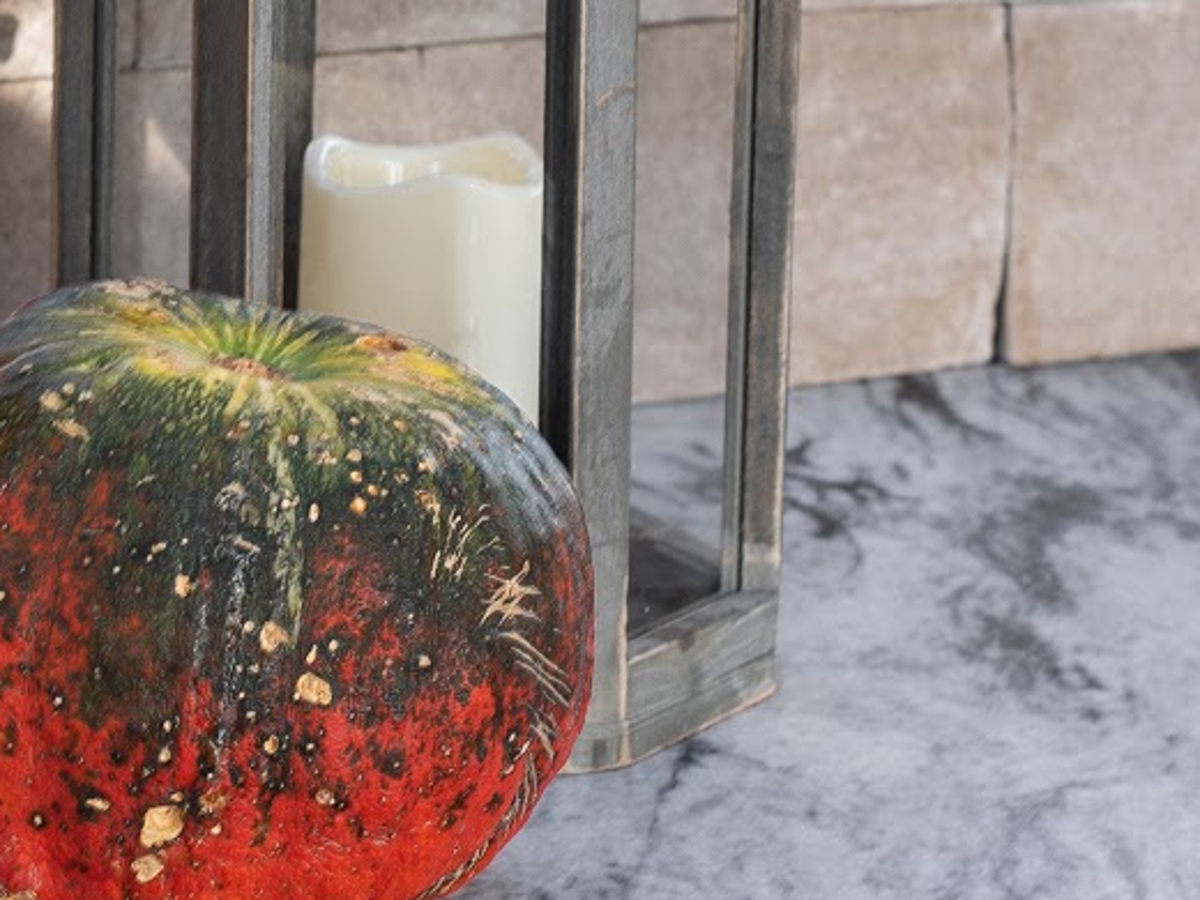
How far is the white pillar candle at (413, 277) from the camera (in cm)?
136.8
